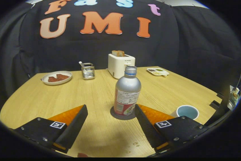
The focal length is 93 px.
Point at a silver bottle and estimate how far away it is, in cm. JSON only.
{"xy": [126, 92], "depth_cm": 20.1}
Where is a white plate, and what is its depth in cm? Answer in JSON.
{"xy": [56, 77], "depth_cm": 48.9}
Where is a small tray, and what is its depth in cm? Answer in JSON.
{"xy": [157, 72], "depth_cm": 60.7}
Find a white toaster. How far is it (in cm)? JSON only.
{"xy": [120, 65], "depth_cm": 49.0}
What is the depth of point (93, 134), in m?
0.188
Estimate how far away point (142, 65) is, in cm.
78.0
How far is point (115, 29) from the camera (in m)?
0.605
